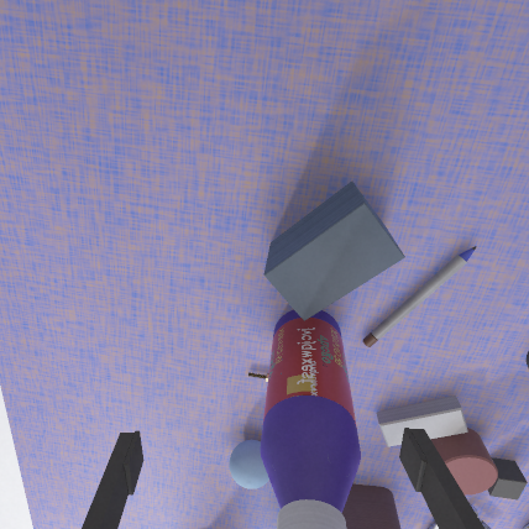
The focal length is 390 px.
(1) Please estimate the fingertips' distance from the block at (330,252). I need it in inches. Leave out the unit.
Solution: 4
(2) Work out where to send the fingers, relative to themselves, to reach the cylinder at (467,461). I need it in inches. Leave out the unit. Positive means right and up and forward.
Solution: 6, -5, 4
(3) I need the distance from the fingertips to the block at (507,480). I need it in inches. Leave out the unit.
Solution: 11
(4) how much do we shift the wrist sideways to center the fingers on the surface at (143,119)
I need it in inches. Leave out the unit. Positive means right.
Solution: -3
